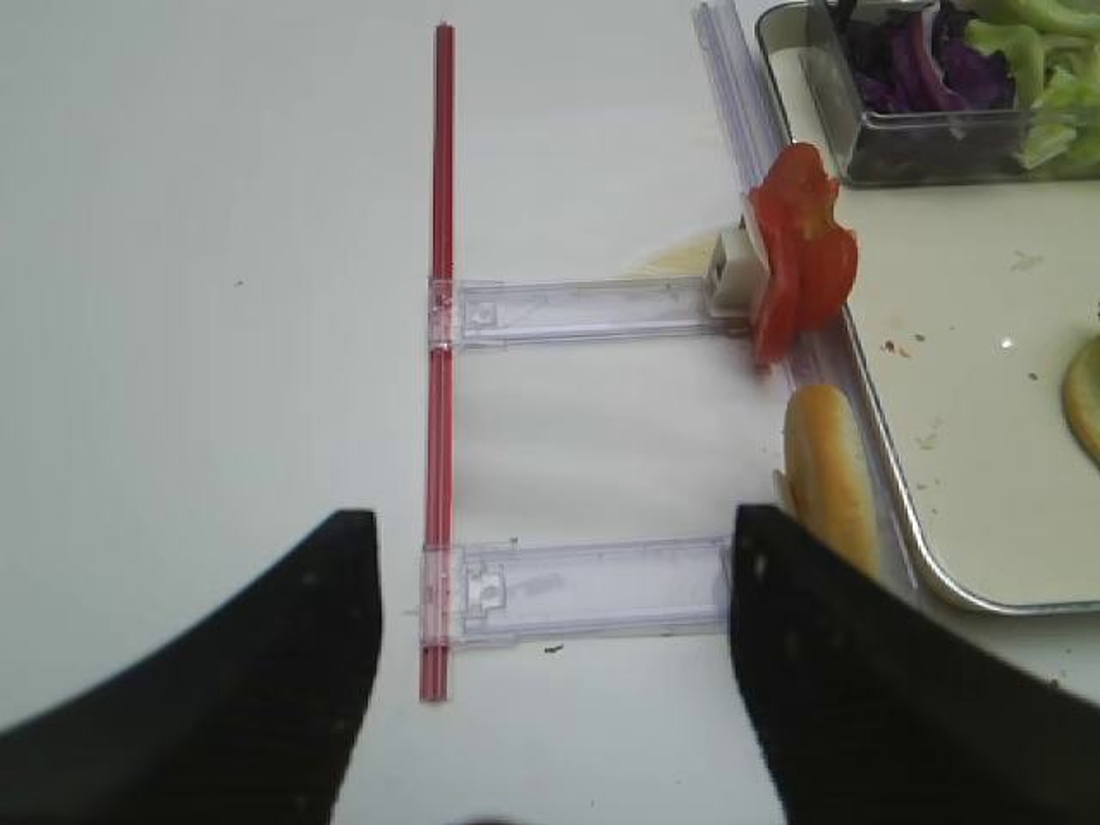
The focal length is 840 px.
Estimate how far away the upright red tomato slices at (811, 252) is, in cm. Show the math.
Actual span ≈ 3.6 cm
Edge pixels: (767, 254), (856, 251)
Span in pixels = √((856 - 767)² + (254 - 251)²) = 89 px
Depth = focal length × actual span / span in pixels = 840 × 3.6 / 89 = 34.0 cm
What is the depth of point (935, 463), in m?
0.36
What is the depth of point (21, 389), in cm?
38.5
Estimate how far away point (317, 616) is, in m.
0.09
